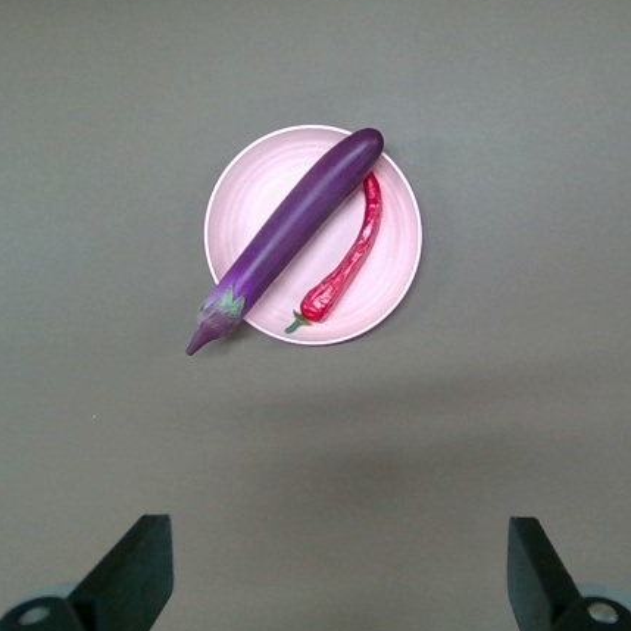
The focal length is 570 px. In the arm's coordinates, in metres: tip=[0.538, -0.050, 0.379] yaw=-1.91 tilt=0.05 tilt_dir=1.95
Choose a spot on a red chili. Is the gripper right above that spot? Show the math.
Red chili: at (319, 300)
Spot straight below the gripper: (383, 329)
Gap right in the picture ≈ -0.057 m
Gap up in the picture ≈ 0.031 m
Picture right, in the arm's axes = (cos(yaw), sin(yaw)) = (cos(-1.91), sin(-1.91)) = (-0.333, -0.943)
Picture up, in the arm's axes = (-sin(yaw), cos(yaw)) = (0.943, -0.333)
Move = gap right × picture right + gap up × picture up = -0.057 × (-0.333, -0.943) + 0.031 × (0.943, -0.333) = (0.048, 0.043) m
New position = tip + move = (0.538, -0.050) + (0.048, 0.043) = (0.586, -0.007) m
Length of the move = √(0.048² + 0.043²) = 0.064 m
Lined up (within 0.02 m)? 0.064 ≥ 0.02, so no
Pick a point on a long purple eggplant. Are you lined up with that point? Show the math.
Long purple eggplant: at (333, 178)
Spot straight below the gripper: (383, 329)
Gap right in the picture ≈ -0.038 m
Gap up in the picture ≈ 0.135 m
Picture right, in the arm's axes = (cos(yaw), sin(yaw)) = (cos(-1.91), sin(-1.91)) = (-0.333, -0.943)
Picture up, in the arm's axes = (-sin(yaw), cos(yaw)) = (0.943, -0.333)
Move = gap right × picture right + gap up × picture up = -0.038 × (-0.333, -0.943) + 0.135 × (0.943, -0.333) = (0.140, -0.009) m
New position = tip + move = (0.538, -0.050) + (0.140, -0.009) = (0.678, -0.059) m
Length of the move = √(0.140² + (-0.009)²) = 0.140 m
Lined up (within 0.02 m)? 0.140 ≥ 0.02, so no
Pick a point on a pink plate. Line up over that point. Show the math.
Pink plate: at (266, 168)
Spot straight below the gripper: (383, 329)
Gap right in the picture ≈ -0.105 m
Gap up in the picture ≈ 0.152 m
Picture right, in the arm's axes = (cos(yaw), sin(yaw)) = (cos(-1.91), sin(-1.91)) = (-0.333, -0.943)
Picture up, in the arm's axes = (-sin(yaw), cos(yaw)) = (0.943, -0.333)
Move = gap right × picture right + gap up × picture up = -0.105 × (-0.333, -0.943) + 0.152 × (0.943, -0.333) = (0.178, 0.048) m
New position = tip + move = (0.538, -0.050) + (0.178, 0.048) = (0.716, -0.002) m
Length of the move = √(0.178² + 0.048²) = 0.184 m
Already lined up (within 0.02 m)? 0.184 ≥ 0.02, so no
